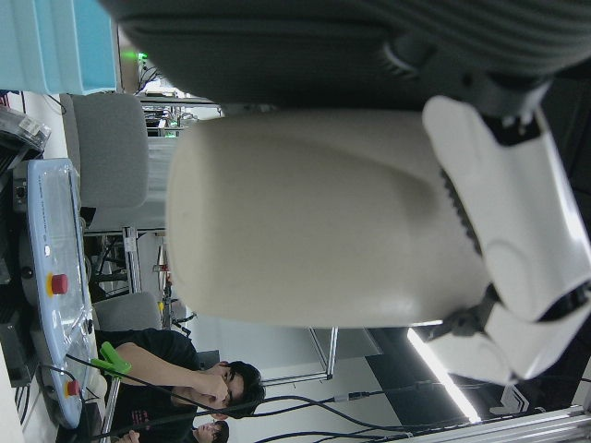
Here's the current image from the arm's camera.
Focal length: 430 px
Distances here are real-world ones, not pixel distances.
distance between the point at (571, 308) and the point at (318, 101): 0.069 m.
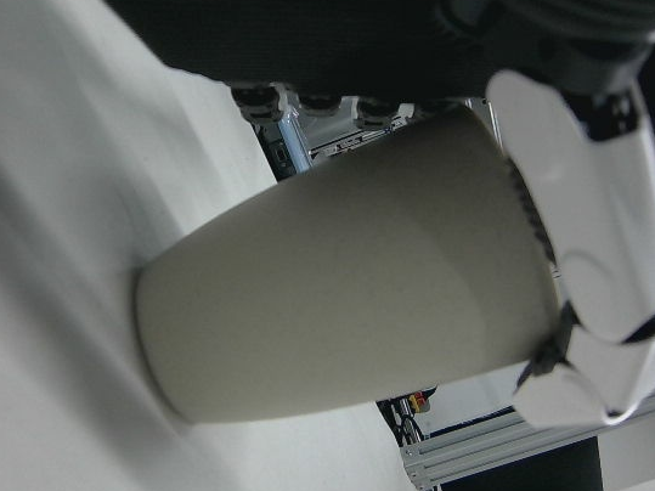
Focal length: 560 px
distance between the point at (484, 71) and the point at (269, 258): 0.066 m.
